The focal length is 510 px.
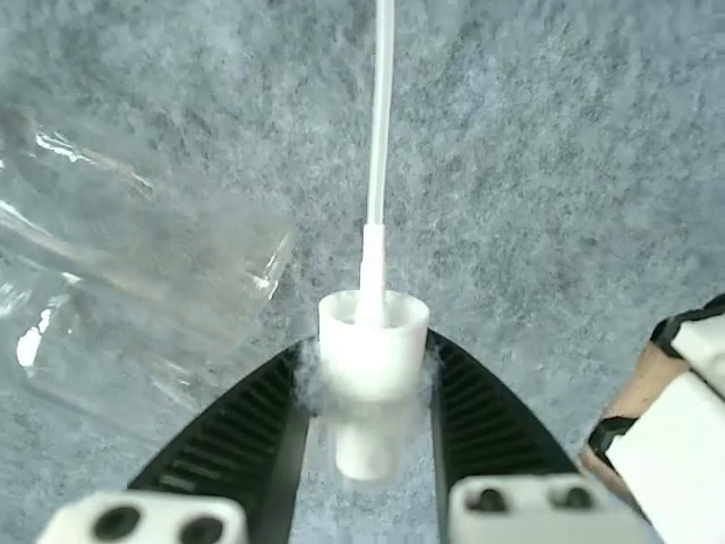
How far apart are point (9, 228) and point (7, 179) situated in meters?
0.016

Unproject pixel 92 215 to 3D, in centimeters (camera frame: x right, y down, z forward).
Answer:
(-8.5, -1.7, 16.1)

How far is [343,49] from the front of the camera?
0.458 ft

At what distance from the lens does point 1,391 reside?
19.3 centimetres

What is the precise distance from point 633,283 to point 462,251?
0.059m

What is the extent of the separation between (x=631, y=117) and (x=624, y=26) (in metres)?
0.025

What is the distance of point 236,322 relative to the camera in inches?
7.05

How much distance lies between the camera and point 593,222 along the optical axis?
0.535 feet

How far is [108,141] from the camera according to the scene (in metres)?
0.151

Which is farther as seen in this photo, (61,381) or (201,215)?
(61,381)

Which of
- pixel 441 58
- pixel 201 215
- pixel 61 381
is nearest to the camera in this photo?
pixel 441 58

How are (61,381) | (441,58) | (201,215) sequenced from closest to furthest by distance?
1. (441,58)
2. (201,215)
3. (61,381)

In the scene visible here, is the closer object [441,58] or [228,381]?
[441,58]

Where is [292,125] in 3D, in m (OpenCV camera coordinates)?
(-0.020, -0.042, 0.149)

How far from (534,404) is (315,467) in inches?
3.60

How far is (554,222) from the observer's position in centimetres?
16.3

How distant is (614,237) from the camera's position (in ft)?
0.542

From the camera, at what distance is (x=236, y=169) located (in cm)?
15.4

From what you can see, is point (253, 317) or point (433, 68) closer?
point (433, 68)

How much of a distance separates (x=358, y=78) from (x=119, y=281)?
103mm

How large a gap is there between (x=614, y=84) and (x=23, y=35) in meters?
0.163

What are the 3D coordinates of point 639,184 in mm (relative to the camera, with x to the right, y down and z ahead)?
(85, -27, 158)

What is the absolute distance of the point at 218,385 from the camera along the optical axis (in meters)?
0.192
